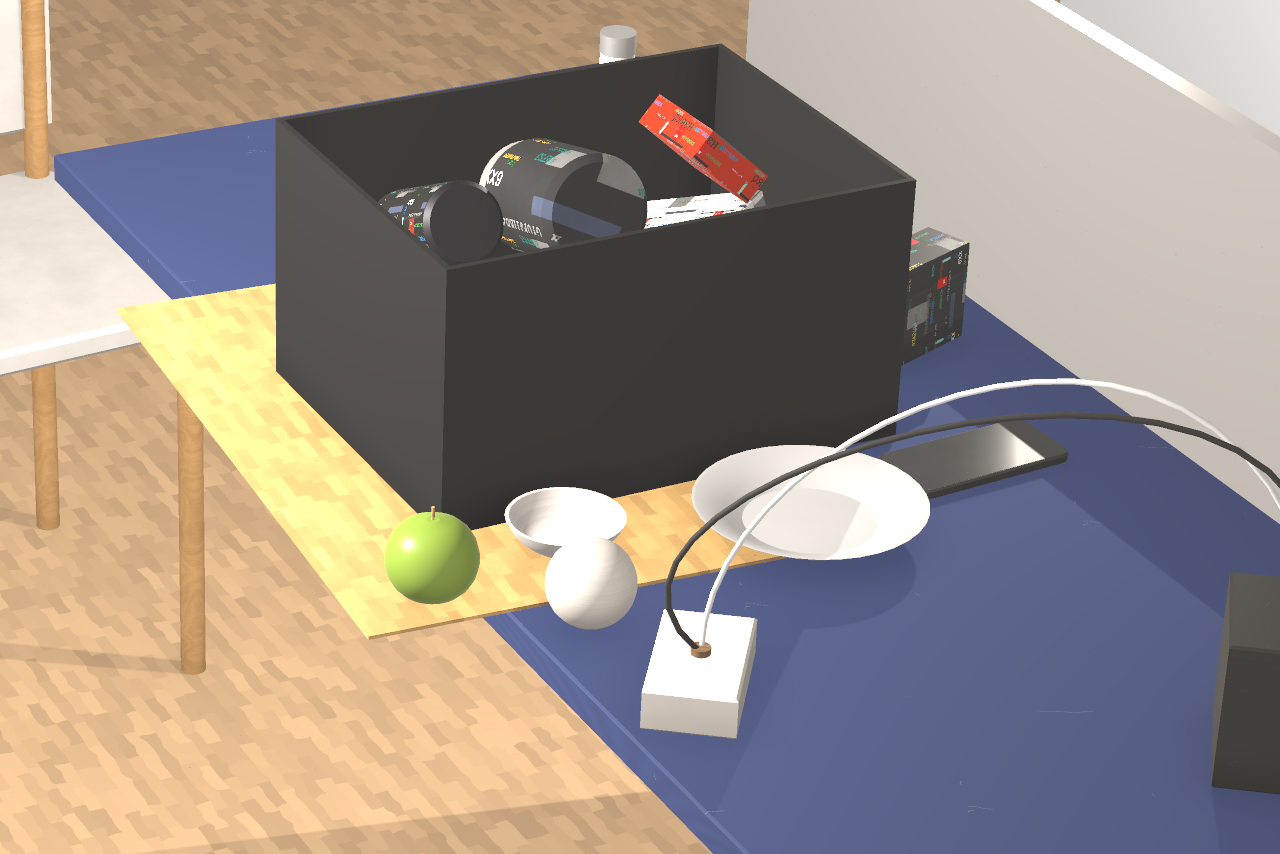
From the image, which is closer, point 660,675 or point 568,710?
point 660,675

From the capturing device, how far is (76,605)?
4.54 meters

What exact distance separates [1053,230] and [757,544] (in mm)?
649

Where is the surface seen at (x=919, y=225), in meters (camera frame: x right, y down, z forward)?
(0.259, -0.187, 3.632)

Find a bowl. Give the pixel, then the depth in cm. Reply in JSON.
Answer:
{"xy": [563, 517], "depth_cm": 294.0}

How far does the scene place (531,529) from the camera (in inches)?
115.13

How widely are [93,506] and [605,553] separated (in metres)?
2.07

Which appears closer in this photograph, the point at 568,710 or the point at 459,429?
the point at 459,429

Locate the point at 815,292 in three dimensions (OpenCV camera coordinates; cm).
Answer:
(13.4, -10.3, 299.5)

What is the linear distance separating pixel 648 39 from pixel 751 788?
3.63m

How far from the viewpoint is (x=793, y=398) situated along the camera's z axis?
119.29 inches

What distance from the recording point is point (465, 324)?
112.10 inches

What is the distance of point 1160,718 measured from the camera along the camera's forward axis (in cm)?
274.0

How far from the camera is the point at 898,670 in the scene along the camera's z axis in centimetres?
278.3

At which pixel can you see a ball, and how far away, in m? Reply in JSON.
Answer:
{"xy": [591, 583], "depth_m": 2.775}

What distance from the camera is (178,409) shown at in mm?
4268

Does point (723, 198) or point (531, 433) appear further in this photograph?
point (723, 198)

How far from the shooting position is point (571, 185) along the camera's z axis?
9.608 feet

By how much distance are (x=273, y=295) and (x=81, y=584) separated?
54.64 inches
